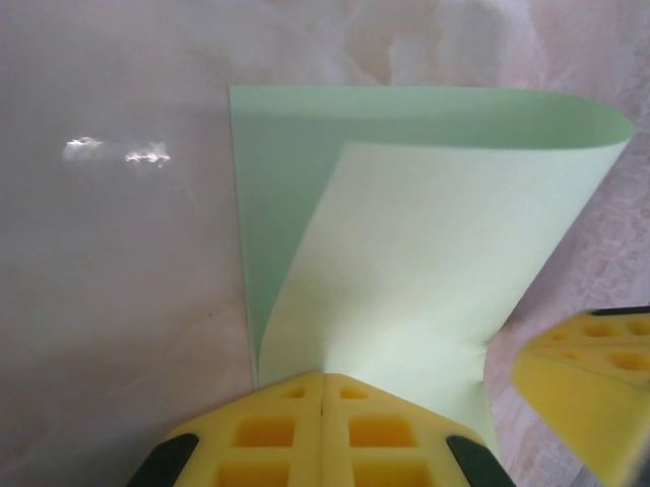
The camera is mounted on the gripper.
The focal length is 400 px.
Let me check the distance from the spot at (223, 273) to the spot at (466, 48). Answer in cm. It's about 7.3 cm.
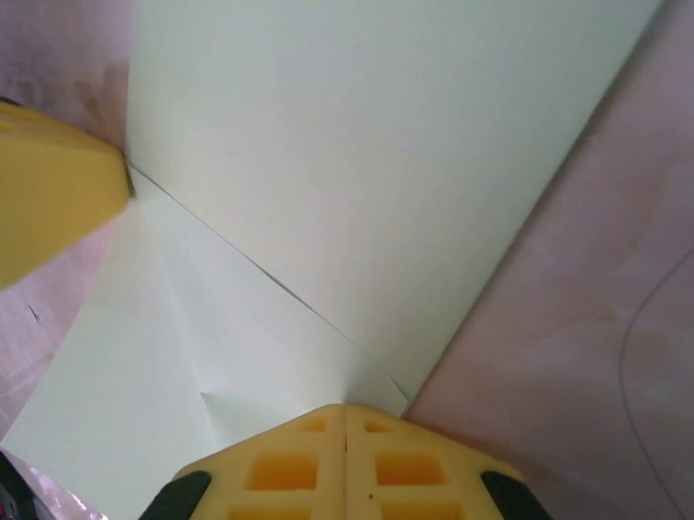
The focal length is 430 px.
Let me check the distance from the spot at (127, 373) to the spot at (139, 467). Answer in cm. It's about 4.6 cm.
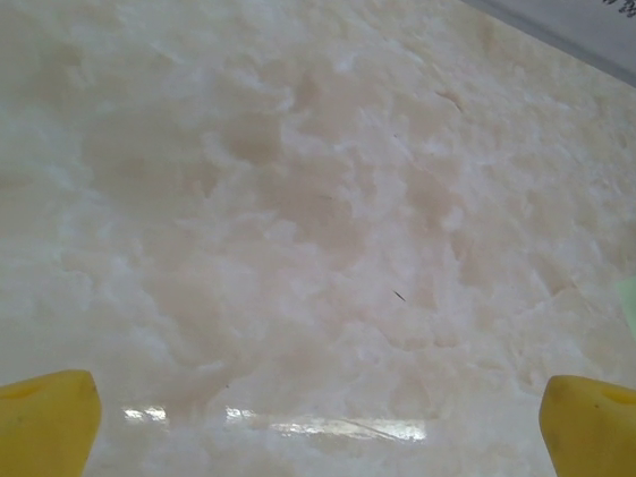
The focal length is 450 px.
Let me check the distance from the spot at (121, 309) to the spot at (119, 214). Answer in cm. It's about 4.9 cm.
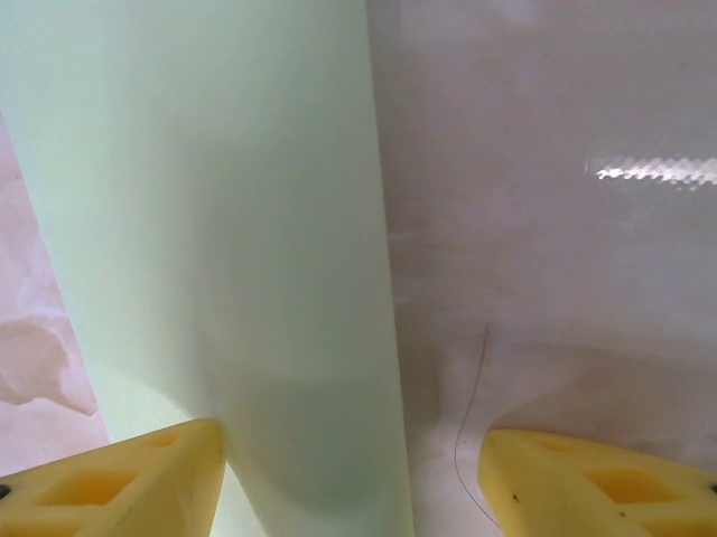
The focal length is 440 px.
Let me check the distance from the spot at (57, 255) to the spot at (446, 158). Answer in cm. It's about 8.4 cm.
